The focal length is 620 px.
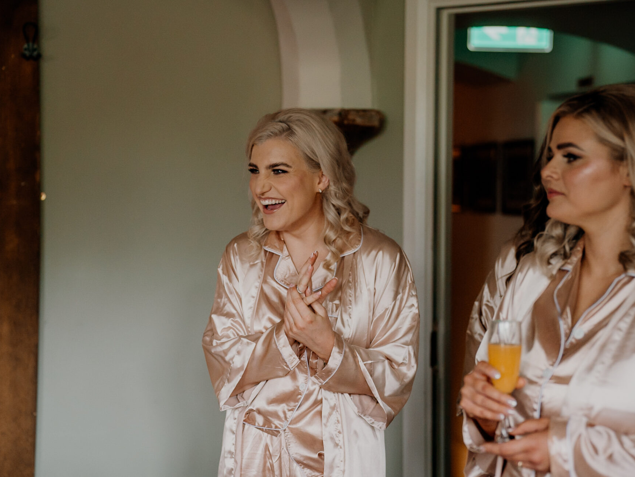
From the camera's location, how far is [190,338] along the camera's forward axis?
279 centimetres

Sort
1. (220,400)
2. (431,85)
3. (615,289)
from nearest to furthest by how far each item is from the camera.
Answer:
(615,289), (220,400), (431,85)

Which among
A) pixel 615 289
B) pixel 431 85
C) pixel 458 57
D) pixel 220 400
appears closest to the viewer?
pixel 615 289

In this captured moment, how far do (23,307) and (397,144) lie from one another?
1.72 meters

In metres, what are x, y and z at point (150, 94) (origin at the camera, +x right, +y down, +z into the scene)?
(-0.75, -0.64, 2.73)

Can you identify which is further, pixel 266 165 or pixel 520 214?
pixel 520 214

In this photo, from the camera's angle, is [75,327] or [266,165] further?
[75,327]

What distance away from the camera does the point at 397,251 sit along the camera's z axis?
6.26ft

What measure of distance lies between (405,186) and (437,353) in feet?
2.33

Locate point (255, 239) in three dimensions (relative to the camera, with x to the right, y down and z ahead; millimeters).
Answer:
(-199, 3, 1979)

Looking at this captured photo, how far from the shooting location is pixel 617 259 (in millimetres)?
1483

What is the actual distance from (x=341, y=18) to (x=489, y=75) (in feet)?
5.89

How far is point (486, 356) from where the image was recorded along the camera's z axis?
1.62 metres

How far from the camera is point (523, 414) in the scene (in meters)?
1.43

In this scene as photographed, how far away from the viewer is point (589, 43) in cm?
386

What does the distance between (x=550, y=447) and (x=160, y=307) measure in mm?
1901

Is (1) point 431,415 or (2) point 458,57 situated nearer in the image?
(1) point 431,415

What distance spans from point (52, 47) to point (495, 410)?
7.61 feet

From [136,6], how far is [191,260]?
1.15m

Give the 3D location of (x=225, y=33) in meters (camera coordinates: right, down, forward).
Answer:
(-0.42, -0.93, 2.80)

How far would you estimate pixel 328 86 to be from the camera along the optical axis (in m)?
2.74

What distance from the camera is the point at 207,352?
73.7 inches

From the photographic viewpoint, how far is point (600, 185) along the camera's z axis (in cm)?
143
